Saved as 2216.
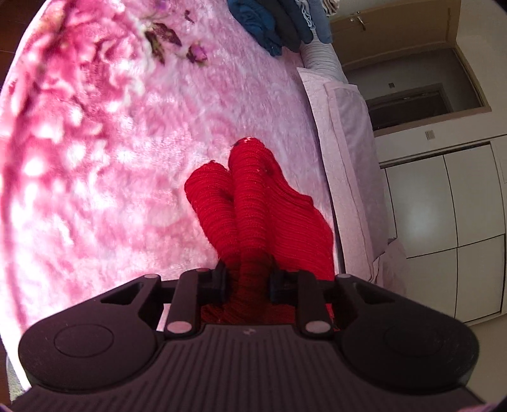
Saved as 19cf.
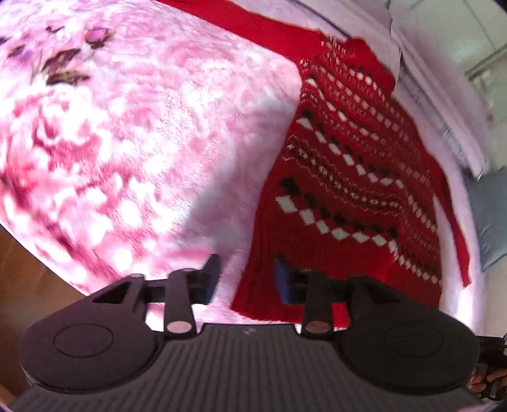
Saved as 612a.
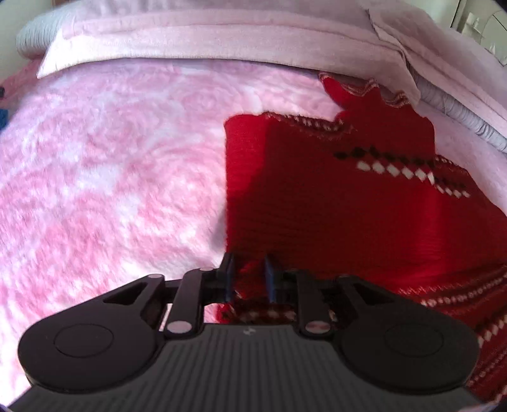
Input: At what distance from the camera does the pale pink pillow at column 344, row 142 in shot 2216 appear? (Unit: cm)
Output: 66.1 cm
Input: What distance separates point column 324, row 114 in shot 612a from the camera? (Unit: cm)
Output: 27.5 cm
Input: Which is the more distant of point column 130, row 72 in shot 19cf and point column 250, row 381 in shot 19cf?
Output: Point column 130, row 72 in shot 19cf
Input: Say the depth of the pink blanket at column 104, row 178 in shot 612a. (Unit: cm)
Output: 18.0 cm
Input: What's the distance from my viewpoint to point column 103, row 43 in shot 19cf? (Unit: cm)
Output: 17.8 cm
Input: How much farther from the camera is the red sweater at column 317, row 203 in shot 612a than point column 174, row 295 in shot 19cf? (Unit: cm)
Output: 10.5 cm
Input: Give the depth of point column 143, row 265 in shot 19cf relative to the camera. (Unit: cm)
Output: 14.2 cm
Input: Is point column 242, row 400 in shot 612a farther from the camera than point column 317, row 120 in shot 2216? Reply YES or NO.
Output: NO
